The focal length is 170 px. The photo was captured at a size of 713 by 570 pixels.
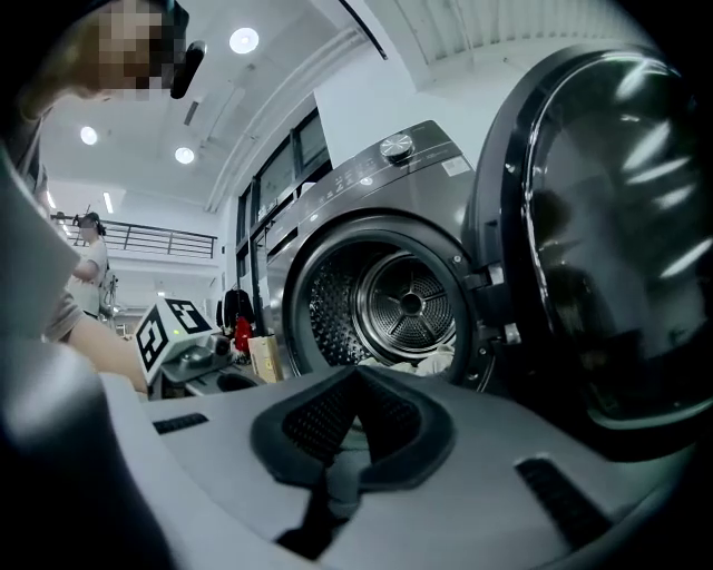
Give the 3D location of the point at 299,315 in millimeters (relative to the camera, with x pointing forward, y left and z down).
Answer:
(433, 154, 89)

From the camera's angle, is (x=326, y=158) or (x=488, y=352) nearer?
(x=488, y=352)

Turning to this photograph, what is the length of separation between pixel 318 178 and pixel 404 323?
2.39m

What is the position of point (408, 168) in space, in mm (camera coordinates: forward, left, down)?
(261, -93, -205)

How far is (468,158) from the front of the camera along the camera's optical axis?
214mm

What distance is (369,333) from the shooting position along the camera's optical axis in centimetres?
79.0

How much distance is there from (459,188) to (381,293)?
618 millimetres

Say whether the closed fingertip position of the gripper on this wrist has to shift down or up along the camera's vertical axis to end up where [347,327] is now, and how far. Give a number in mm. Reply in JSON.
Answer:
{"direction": "down", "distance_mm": 156}

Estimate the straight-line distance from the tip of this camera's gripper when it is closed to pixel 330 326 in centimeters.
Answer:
59.2

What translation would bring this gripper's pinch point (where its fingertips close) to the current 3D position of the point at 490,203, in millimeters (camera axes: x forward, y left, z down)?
(36, -152, -139)

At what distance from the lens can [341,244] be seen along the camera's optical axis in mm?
349

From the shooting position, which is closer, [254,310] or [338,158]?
[338,158]

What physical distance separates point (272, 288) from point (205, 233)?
18.408ft

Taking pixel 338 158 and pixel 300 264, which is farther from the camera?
pixel 338 158

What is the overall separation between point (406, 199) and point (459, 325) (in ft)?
0.72

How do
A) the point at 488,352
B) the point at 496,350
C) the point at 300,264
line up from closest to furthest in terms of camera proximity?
the point at 496,350, the point at 488,352, the point at 300,264

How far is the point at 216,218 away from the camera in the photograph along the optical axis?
418.0cm

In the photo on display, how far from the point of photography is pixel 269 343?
1054mm

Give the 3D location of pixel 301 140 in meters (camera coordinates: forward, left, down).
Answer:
(2.737, 1.128, -2.909)

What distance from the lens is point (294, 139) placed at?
268.4cm

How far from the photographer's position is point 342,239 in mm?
346

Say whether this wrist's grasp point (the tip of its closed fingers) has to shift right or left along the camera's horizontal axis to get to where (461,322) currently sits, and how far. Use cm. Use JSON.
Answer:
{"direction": "right", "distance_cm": 16.4}

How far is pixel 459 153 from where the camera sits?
218mm

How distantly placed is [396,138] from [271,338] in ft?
4.12

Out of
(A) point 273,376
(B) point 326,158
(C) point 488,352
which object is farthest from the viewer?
(B) point 326,158

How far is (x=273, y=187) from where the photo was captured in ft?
10.08

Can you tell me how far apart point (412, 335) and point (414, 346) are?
0.05m
